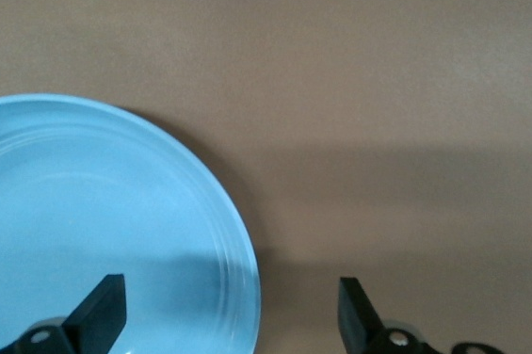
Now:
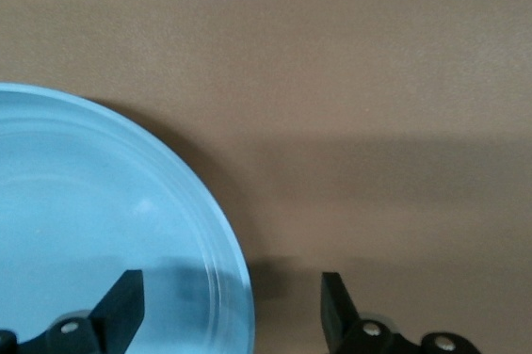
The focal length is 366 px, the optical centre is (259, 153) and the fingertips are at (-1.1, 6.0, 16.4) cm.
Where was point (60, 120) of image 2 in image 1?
[93, 125]
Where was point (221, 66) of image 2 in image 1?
[233, 80]
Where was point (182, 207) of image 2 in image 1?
[198, 203]
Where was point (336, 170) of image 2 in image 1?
[333, 172]
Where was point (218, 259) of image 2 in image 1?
[230, 250]
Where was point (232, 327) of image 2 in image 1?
[240, 309]
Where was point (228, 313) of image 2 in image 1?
[237, 297]
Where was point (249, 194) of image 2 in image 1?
[256, 192]
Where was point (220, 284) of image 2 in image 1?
[231, 272]
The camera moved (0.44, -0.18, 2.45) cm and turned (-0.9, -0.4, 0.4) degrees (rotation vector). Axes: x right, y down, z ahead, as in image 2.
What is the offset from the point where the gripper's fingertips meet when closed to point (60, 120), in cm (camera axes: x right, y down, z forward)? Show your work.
Match in image 1: (93, 125)
Lens distortion: small
With the camera's turn undone = (93, 125) rotated by (0.9, 0.4, -0.4) degrees = (96, 120)
Disparity in x = 96 - 60 = 36 px
Pixels from centre = 96 - 259 = -163 px
Depth = (focal length * move right - pixels from centre * move ahead) / disparity = (366 * 0.44 - (-163) * 2.45) / 36 = (161.04 - (-399.35)) / 36 = 560.39 / 36 = 15.6 cm
Right of the camera = (x - centre x) * depth / focal length = (60 - 259) * 15.6 / 366 = -8.5 cm
Down from the camera = (y - centre y) * depth / focal length = (120 - 153) * 15.6 / 366 = -1.4 cm
Offset = (right, down, depth) - fingertips = (-8.5, -1.4, 15.6) - (-1.1, 6.0, 16.4) = (-7.4, -7.4, -0.8) cm
Between the fingers? no
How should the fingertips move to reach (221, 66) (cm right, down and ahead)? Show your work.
Match in image 1: (233, 80)
Lens distortion: small
With the camera's turn undone = (233, 80) rotated by (0.9, 0.4, -0.4) degrees = (235, 74)
Disparity in x = 235 - 221 = 14 px
Pixels from centre = 235 - 259 = -24 px
Depth = (focal length * move right - pixels from centre * move ahead) / disparity = (366 * 0.44 - (-24) * 2.45) / 14 = (161.04 - (-58.8)) / 14 = 219.84 / 14 = 15.7 cm
Right of the camera = (x - centre x) * depth / focal length = (221 - 259) * 15.7 / 366 = -1.6 cm
Down from the camera = (y - centre y) * depth / focal length = (66 - 153) * 15.7 / 366 = -3.7 cm
Offset = (right, down, depth) - fingertips = (-1.6, -3.7, 15.7) - (-1.1, 6.0, 16.4) = (-0.5, -9.7, -0.7) cm
Between the fingers? no
